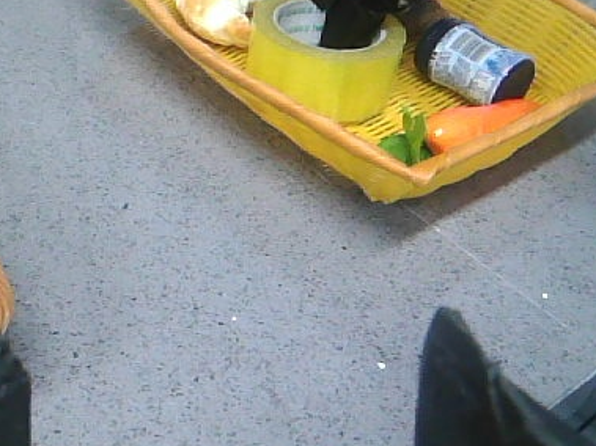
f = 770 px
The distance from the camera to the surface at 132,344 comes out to 38.8 centimetres.
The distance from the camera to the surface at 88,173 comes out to 48.7 centimetres.
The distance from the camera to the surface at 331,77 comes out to 52.6 centimetres.
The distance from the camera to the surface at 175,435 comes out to 35.2 centimetres.
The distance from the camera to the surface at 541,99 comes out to 61.5 centimetres.
